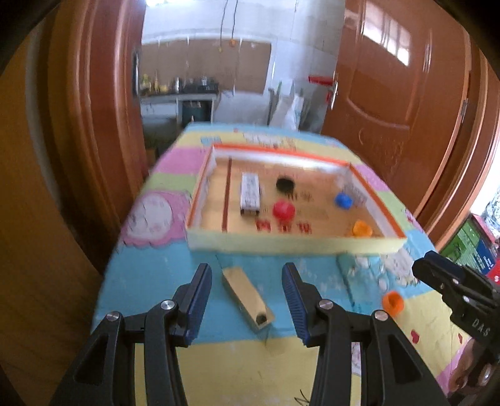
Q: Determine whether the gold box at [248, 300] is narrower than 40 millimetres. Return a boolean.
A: true
